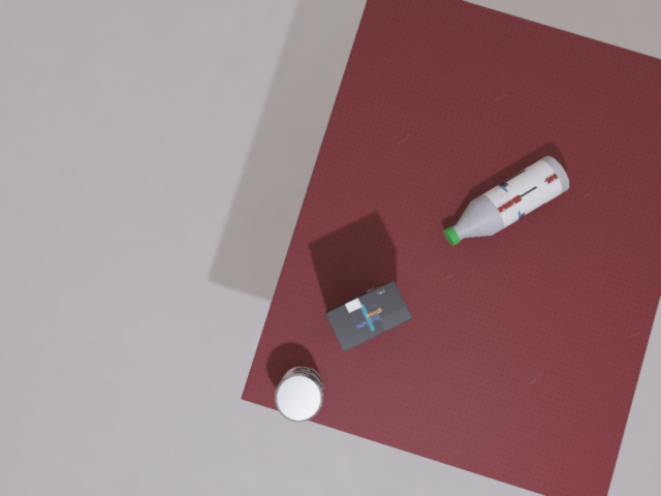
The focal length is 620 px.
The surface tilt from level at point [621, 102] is 0°.
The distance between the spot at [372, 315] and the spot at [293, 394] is 19.5 centimetres.
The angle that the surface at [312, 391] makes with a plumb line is 88°.
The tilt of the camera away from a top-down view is 5°.
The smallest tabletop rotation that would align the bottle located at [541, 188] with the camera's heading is 61°.
